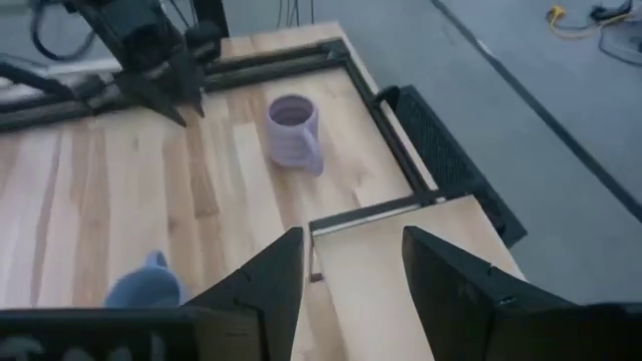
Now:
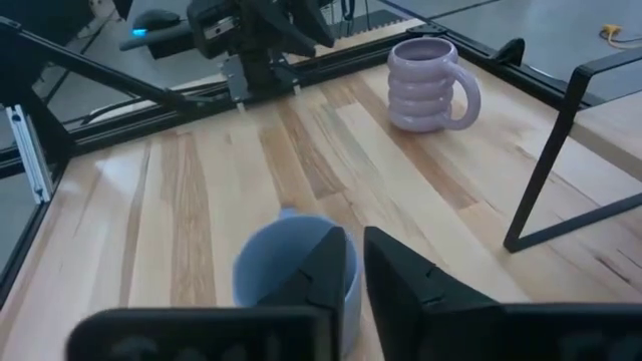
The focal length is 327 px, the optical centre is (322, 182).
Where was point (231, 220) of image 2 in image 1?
[126, 229]
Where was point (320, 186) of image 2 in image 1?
[201, 206]
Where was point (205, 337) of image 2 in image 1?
on the gripper
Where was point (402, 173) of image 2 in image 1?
[264, 205]
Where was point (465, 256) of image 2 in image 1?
hidden
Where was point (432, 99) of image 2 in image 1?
[296, 150]
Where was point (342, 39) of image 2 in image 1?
[261, 37]
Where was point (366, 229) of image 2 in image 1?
on the gripper
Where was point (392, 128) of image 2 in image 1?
[270, 160]
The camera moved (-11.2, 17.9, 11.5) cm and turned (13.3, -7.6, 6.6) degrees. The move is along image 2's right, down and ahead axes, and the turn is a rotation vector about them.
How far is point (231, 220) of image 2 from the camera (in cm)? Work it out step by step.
Same point in image 1: (126, 229)
Lens distortion: small
Without the rotation = (126, 229) rotated by (-13.3, 7.6, -6.6) degrees = (181, 325)
Disparity in y = 325 − 220 = 105 px
Pixels from centre = 325 − 182 = 143 px
Depth = (focal length × move down − pixels from centre × move ahead) / disparity = (327 × 17.9 − 143 × 11.5) / 105 = (5853.3 − 1644.5) / 105 = 4208.8 / 105 = 40.1 cm
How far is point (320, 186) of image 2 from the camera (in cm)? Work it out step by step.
Same point in image 1: (201, 206)
Lens distortion: small
Without the rotation = (201, 206) rotated by (-13.3, 7.6, -6.6) degrees = (252, 294)
Disparity in y = 294 − 186 = 108 px
Pixels from centre = 294 − 182 = 112 px
Depth = (focal length × move down − pixels from centre × move ahead) / disparity = (327 × 17.9 − 112 × 11.5) / 108 = (5853.3 − 1288) / 108 = 4565.3 / 108 = 42.3 cm
